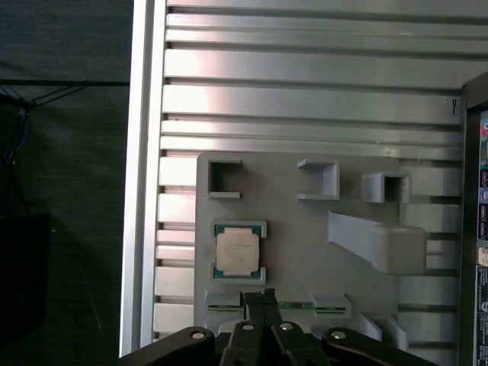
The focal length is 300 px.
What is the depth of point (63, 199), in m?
1.183
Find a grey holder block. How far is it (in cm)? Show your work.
Location: (395, 249)
Edge pixels: (372, 265), (380, 222)
Span in the image = sqrt((380 - 372)^2 + (265 - 222)^2) = 44 px
True span: about 2.8 cm
Distance = focal length * true span / span in the image = 300 * 2.8 / 44 = 19.1 cm
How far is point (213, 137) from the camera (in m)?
0.332
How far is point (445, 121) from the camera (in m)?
0.330
